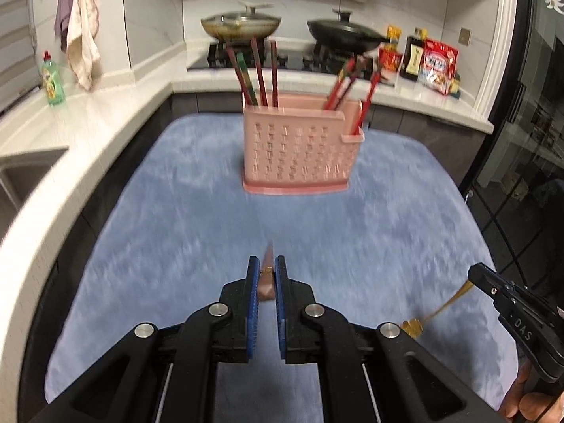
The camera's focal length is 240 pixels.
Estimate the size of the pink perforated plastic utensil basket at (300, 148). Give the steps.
Real span ~ 16.0 cm
Opposite edges: (303, 194), (304, 95)
Span in the image = sqrt((304 - 303)**2 + (194 - 95)**2) = 99 px
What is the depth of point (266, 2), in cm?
90.8
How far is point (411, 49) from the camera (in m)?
0.79
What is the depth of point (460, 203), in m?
0.41
